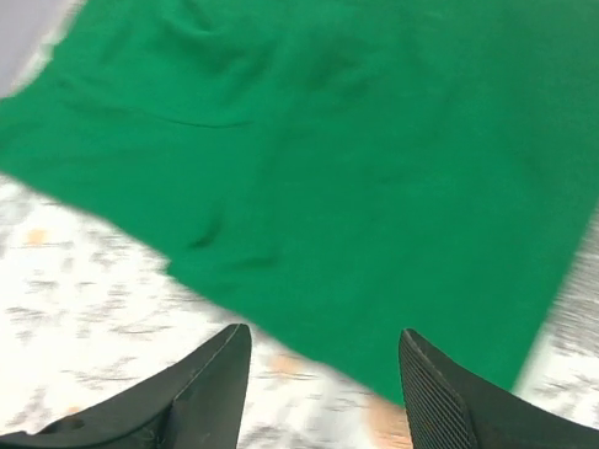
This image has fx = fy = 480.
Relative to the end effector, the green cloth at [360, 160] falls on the right.
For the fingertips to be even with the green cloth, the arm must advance 150 millimetres.
